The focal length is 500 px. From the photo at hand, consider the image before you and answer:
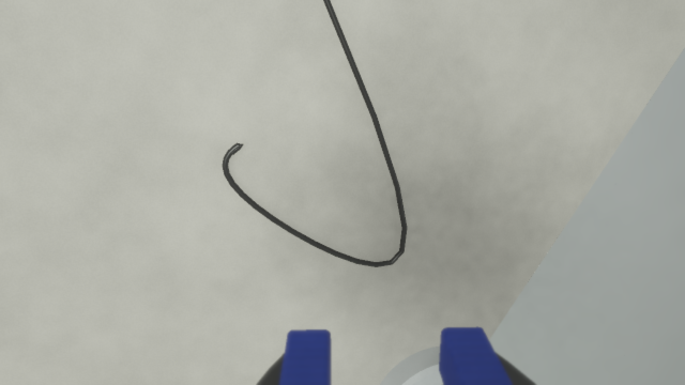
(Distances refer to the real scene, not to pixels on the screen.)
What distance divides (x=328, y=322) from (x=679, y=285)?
1.294 m

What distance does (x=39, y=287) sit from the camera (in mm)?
267

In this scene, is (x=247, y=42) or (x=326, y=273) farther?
(x=326, y=273)

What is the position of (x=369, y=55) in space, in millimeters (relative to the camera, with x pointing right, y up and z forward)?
(15, 74, 268)

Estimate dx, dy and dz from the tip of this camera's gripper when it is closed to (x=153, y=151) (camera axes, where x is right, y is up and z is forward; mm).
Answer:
(-106, 53, 158)

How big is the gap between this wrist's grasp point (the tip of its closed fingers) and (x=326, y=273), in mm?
208

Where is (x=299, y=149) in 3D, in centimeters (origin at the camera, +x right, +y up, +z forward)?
(-2.4, 2.4, 27.6)

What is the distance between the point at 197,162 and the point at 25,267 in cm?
10.6

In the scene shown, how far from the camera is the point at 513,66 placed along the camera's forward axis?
29.0cm

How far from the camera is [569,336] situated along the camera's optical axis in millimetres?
1236

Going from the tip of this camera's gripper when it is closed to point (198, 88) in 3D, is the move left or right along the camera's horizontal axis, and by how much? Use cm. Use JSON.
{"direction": "left", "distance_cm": 8.2}

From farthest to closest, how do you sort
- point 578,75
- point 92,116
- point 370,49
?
1. point 578,75
2. point 370,49
3. point 92,116

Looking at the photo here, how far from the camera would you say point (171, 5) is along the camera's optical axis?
0.238 metres

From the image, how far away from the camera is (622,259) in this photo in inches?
46.96

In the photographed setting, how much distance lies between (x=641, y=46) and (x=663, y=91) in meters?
0.913

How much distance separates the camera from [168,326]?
11.52 inches

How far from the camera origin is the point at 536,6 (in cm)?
28.1

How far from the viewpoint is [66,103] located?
0.790ft

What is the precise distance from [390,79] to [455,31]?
45 millimetres

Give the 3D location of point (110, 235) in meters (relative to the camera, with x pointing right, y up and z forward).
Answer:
(-0.124, -0.023, 0.267)

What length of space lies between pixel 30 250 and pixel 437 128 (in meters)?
0.230

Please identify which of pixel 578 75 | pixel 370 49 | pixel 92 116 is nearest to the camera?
pixel 92 116

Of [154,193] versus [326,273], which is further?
[326,273]

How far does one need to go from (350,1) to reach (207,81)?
84 mm

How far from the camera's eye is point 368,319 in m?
0.325

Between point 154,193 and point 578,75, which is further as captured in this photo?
point 578,75
